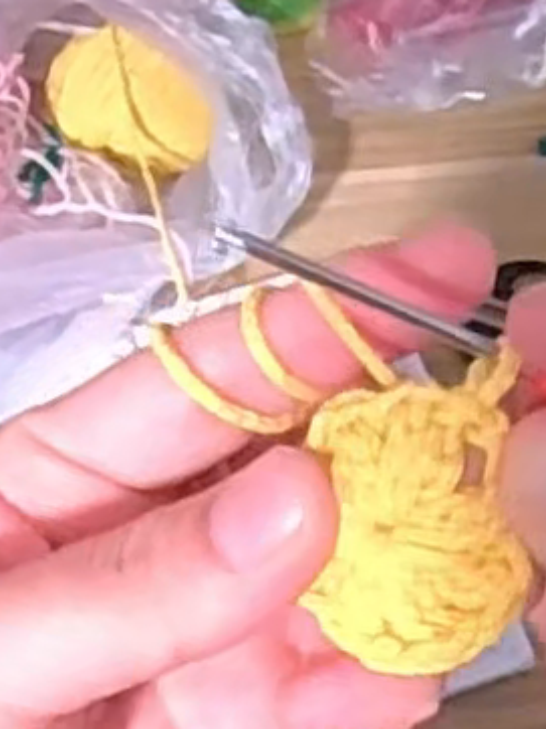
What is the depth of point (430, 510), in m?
0.166
